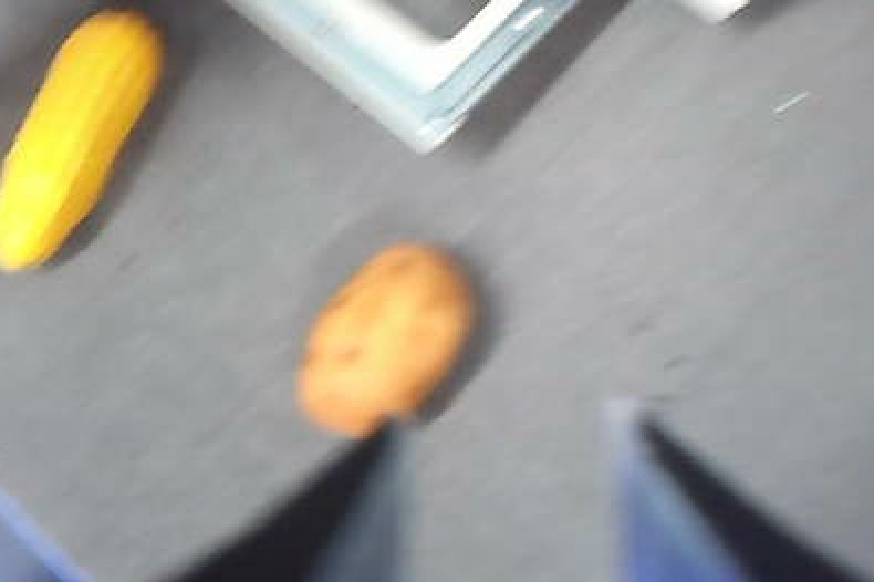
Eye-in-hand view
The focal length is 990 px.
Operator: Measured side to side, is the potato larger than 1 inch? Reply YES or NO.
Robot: YES
